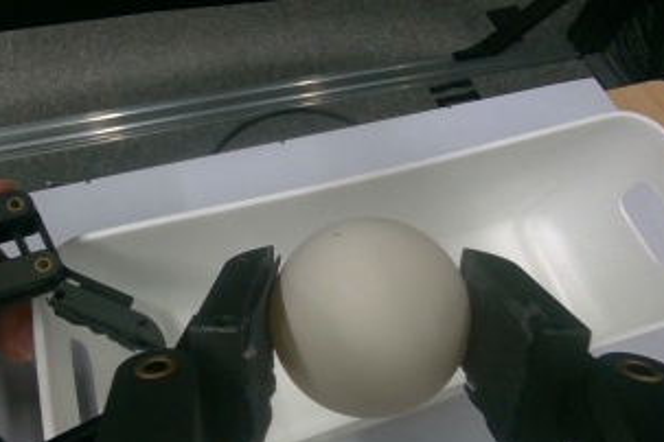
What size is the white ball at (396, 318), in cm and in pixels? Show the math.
Real size ≈ 3.8 cm
Edges: (272, 318), (470, 318)
Size in the image = 470 - 272 = 198 px
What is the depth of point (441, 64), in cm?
123.6
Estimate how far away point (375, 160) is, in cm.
32.0
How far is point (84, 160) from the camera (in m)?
1.12
